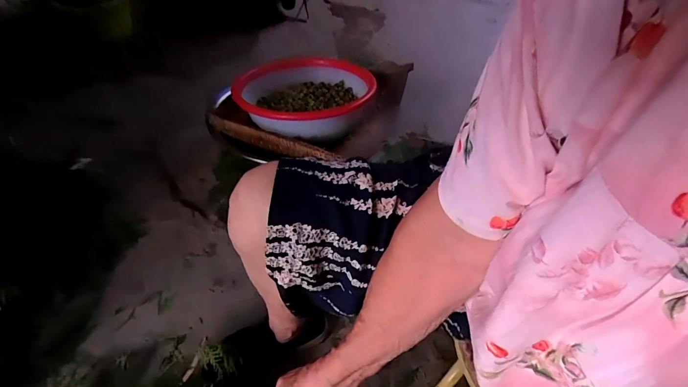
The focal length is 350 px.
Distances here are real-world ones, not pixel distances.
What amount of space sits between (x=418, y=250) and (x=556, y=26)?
7.35 inches

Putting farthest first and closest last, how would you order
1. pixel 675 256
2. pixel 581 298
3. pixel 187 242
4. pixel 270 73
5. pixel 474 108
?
pixel 270 73
pixel 187 242
pixel 474 108
pixel 581 298
pixel 675 256

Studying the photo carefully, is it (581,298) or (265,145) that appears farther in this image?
(265,145)

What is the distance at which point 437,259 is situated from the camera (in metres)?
0.292

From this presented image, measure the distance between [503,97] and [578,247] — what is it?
0.317 feet

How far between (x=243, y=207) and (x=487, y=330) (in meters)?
0.238

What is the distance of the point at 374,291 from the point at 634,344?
7.48 inches

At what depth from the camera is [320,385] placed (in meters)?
0.356

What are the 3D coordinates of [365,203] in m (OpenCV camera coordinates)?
(0.021, 0.010, 0.336)

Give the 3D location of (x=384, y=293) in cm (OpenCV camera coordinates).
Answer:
(3.7, 9.2, 32.2)

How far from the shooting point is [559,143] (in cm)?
19.2

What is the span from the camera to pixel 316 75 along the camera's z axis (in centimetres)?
102.5

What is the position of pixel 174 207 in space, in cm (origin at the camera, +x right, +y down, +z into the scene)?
(-42.3, 3.5, 86.9)

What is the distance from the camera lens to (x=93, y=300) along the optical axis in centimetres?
70.6

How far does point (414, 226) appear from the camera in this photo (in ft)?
0.991

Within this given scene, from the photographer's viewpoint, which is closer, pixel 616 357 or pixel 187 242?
pixel 616 357

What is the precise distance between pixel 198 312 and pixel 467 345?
531mm

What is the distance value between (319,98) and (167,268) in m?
0.550

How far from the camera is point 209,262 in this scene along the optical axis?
78.6 cm

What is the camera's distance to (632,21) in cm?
15.6

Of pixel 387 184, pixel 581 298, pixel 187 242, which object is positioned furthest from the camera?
pixel 187 242

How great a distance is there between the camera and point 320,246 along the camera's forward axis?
0.347 m

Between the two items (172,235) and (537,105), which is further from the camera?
(172,235)
